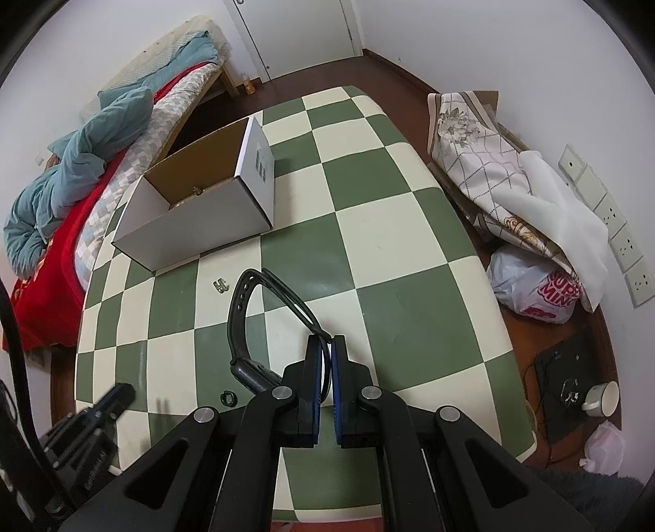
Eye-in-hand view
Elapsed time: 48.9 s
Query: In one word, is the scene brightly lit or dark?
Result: Bright
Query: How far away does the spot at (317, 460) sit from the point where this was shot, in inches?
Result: 5.6
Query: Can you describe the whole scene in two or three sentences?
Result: A green and white checkered table fills the middle of a room, with an open box, a black looped strap and small metal parts on it, and a black gripper in the foreground. A bed with red and blue bedding is on the left, and a row of wall sockets or switches runs along the right wall above some cloth and a plastic bag. A white door is at the far end.
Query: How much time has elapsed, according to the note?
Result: 48.9 seconds
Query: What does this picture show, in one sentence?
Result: A black gripper reaches over a green and white checkered table holding an open cardboard box, a black looped strap and a few small parts.
